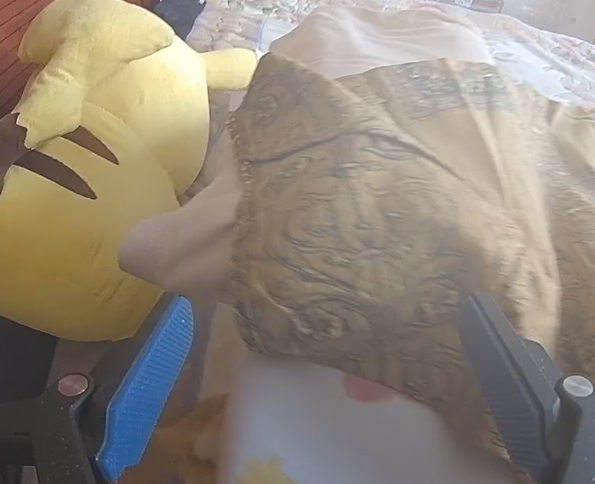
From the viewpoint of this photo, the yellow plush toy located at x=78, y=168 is 33.5cm away.
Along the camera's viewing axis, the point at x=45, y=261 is 30.3cm out.
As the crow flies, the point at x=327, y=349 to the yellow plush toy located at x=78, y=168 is 28.8cm.
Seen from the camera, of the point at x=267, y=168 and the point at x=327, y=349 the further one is the point at x=267, y=168.
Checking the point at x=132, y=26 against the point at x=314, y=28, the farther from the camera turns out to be the point at x=132, y=26.
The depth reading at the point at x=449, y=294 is 14.4cm.
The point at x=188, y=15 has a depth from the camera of 86.8cm.
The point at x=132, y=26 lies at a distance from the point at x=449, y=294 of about 36.6cm.
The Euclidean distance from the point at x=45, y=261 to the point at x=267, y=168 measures 23.0cm.
